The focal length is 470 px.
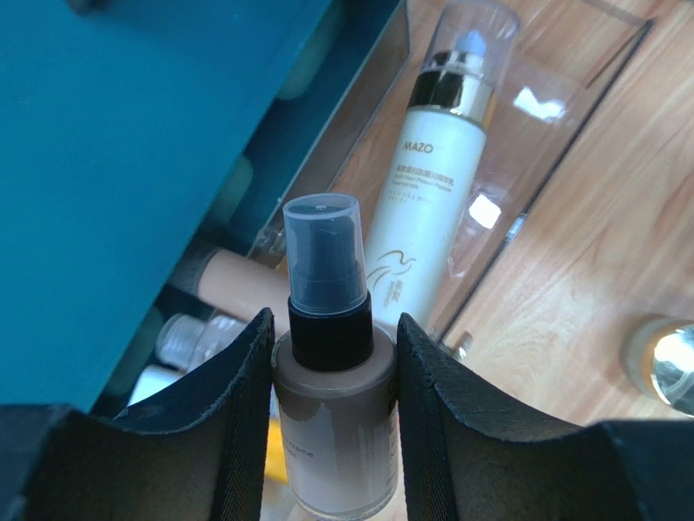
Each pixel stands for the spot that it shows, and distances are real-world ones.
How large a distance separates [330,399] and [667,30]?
363 millimetres

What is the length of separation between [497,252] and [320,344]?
251 mm

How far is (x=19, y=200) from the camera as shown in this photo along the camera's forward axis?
8.77 inches

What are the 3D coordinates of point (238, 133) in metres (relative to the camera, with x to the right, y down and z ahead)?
(-0.047, -0.055, 0.203)

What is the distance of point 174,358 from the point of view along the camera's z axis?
0.252 meters

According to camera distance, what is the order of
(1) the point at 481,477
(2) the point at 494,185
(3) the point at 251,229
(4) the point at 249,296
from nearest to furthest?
(1) the point at 481,477
(4) the point at 249,296
(3) the point at 251,229
(2) the point at 494,185

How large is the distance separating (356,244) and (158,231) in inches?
5.05

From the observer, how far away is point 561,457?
0.041 metres

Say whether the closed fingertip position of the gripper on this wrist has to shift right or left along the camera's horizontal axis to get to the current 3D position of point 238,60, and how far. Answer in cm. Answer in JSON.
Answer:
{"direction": "left", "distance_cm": 4.5}

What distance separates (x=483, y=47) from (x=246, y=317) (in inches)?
7.22

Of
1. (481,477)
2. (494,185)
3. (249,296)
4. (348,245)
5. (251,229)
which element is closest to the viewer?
(481,477)

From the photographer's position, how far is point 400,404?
0.118 metres

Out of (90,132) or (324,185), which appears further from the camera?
(324,185)

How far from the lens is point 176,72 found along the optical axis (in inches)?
8.30

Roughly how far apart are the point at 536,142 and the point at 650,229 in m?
0.097

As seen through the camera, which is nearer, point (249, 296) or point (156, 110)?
point (156, 110)

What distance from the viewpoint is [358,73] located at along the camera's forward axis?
0.914ft

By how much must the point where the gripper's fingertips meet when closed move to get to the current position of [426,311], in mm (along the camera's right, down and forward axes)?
(42, 5, 86)

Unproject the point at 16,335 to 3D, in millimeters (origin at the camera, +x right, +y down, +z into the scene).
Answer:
(-158, 36, 220)

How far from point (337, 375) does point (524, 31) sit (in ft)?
1.060

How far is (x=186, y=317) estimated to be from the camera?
0.861 ft

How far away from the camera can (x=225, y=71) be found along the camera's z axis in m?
0.206

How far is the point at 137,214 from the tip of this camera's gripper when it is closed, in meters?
0.118

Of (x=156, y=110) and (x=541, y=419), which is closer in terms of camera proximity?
(x=541, y=419)

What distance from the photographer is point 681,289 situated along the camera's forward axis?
0.318 metres

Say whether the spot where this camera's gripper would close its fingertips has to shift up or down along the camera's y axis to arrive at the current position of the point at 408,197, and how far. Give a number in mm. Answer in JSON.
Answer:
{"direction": "up", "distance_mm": 50}

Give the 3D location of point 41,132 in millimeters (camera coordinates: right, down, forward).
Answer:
(-147, -62, 222)
